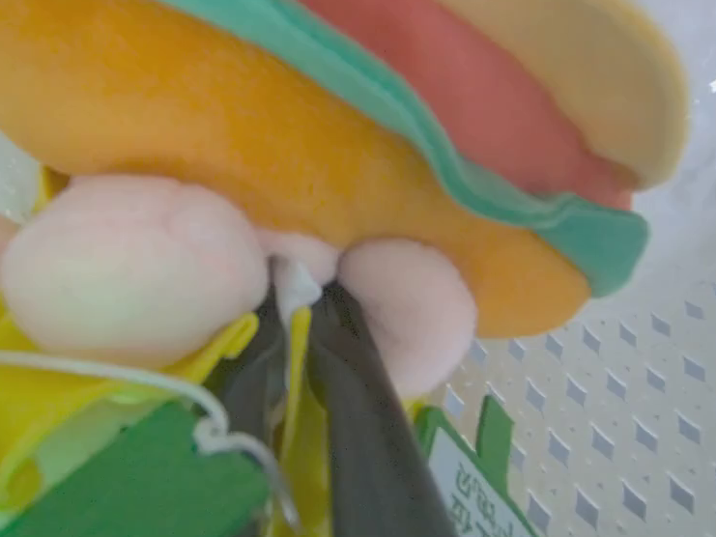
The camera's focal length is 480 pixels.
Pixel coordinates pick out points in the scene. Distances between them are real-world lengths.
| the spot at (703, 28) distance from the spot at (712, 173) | 4.6 cm. |
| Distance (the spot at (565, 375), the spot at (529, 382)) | 1.2 cm. |
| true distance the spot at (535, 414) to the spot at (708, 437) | 4.5 cm. |
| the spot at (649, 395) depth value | 15.0 cm. |
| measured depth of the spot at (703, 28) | 13.7 cm. |
